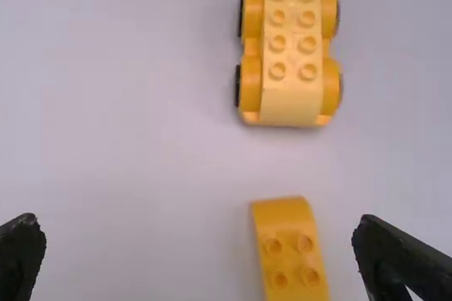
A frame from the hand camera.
To aim at the yellow block at (295, 279), where should the TCP go, across and up or down? Report lengths in cm. Roughly is fine. Answer: 5 cm to the right and 8 cm down, then it's aligned.
how much further forward from the fingertips to the yellow block at (295, 279)
Report lengths in cm. Roughly is fine. Answer: Still 4 cm.
